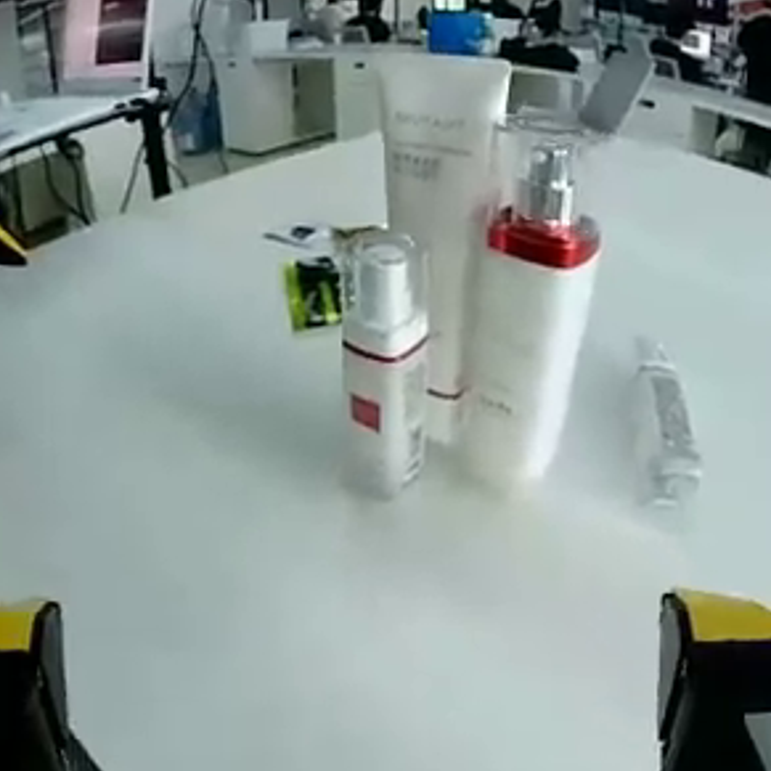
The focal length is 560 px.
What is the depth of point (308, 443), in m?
0.29
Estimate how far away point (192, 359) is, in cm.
36.5
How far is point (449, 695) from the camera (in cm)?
17.6
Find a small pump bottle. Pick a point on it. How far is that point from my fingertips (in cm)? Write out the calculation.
Where the fingertips would meet: pixel (407, 587), depth ≈ 12.8 cm
Small pump bottle: pixel (382, 266), depth ≈ 19.7 cm
Forward = object depth − fingertip depth = 19.7 − 12.8 = 6.9 cm
Right of the fingertips ≈ -0.3 cm
Down from the fingertips ≈ -8.8 cm
Straight-line distance = √(forward² + right² + down²) = √(6.9² + (-0.3)² + (-8.8)²) = 11.2 cm
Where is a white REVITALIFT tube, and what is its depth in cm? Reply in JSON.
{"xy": [441, 104], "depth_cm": 20.4}
